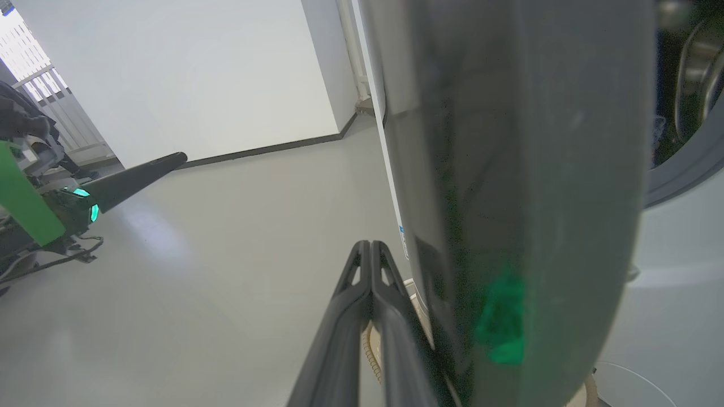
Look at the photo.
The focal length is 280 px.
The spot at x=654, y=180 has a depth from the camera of 22 cm.
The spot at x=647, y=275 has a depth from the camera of 24 cm.
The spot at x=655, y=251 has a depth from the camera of 24 cm.
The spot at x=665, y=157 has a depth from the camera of 21 cm.
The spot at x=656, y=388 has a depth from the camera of 28 cm.
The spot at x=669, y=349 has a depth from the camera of 25 cm.
